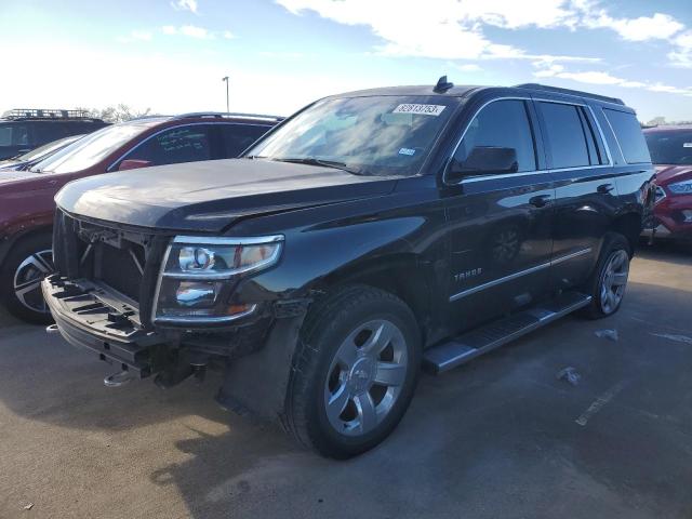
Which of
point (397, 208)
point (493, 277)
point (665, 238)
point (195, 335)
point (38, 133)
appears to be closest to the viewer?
point (195, 335)

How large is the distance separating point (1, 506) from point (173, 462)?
2.58ft

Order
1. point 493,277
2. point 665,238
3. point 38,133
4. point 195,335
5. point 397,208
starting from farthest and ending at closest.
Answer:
point 38,133
point 665,238
point 493,277
point 397,208
point 195,335

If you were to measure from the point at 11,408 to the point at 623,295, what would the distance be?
555cm

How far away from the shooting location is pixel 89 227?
3143 millimetres

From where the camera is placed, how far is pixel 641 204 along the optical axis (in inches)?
222

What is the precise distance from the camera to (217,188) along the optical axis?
2887 millimetres

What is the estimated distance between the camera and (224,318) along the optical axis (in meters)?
2.44

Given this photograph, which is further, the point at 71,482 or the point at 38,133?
the point at 38,133

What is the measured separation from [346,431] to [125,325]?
1239 millimetres

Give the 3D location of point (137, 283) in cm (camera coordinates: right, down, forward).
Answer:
(-110, 13, 296)

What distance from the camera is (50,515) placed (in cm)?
257

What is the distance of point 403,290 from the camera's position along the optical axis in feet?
10.7

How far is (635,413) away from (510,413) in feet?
2.76

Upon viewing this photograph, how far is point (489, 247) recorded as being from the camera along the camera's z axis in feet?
12.0

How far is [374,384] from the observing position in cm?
312

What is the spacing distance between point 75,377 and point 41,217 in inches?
61.8

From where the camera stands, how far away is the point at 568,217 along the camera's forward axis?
446cm

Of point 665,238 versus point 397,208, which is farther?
point 665,238

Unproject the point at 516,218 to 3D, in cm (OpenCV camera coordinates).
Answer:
(117, -28, 385)

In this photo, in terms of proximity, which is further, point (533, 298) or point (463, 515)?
point (533, 298)

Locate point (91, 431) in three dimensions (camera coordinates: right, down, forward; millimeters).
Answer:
(-1484, 1005, 3262)

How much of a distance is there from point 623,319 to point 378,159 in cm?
356
